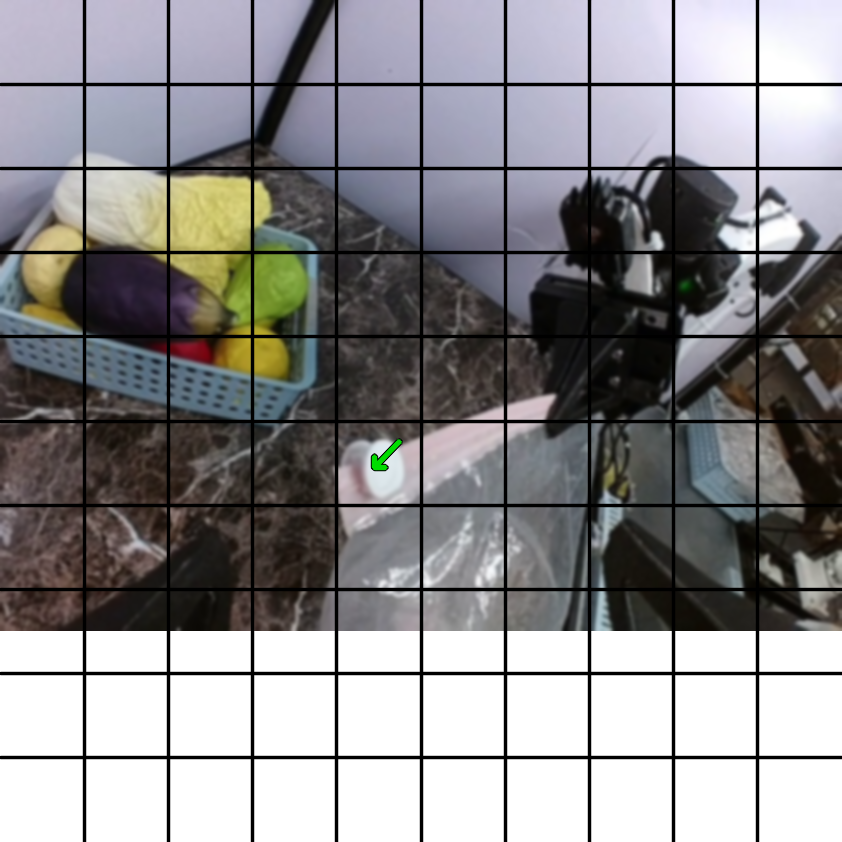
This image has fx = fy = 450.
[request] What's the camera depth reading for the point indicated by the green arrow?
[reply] 0.106 m
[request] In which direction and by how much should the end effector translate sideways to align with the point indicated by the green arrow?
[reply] Left: 0.011 m
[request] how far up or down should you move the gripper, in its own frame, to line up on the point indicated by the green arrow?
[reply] Up: 0.011 m
